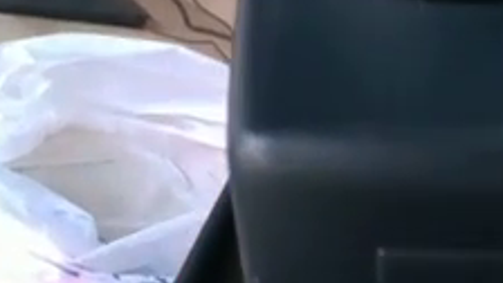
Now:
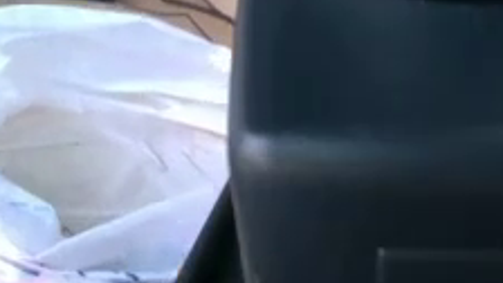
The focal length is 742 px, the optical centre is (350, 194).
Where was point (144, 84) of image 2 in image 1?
[174, 106]
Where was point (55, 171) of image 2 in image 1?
[91, 185]
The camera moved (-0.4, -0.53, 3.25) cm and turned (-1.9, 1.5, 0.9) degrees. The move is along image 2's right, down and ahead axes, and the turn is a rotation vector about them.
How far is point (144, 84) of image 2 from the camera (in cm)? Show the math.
In image 1: (174, 106)
Lens distortion: small
With the camera's turn undone = (174, 106) rotated by (1.9, -1.5, -0.9) degrees = (151, 83)
Parallax in x = 151 - 144 = 7 px, too small to triangulate
Depth ~ 52.0 cm
